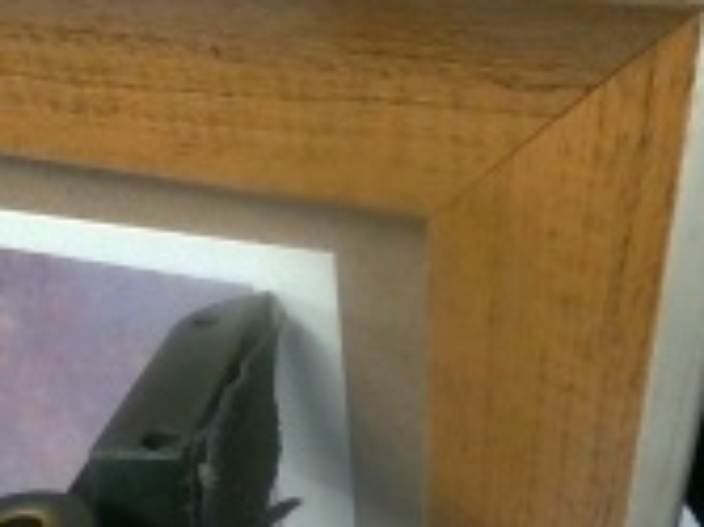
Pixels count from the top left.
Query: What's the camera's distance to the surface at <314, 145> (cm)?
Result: approx. 8.5 cm
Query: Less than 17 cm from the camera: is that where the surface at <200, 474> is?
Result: yes
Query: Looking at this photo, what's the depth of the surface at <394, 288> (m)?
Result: approx. 0.088 m
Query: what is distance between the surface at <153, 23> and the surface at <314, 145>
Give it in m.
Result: approx. 0.018 m
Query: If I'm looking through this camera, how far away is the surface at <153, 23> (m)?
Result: approx. 0.084 m
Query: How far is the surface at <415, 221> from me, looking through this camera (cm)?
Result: approx. 8.3 cm
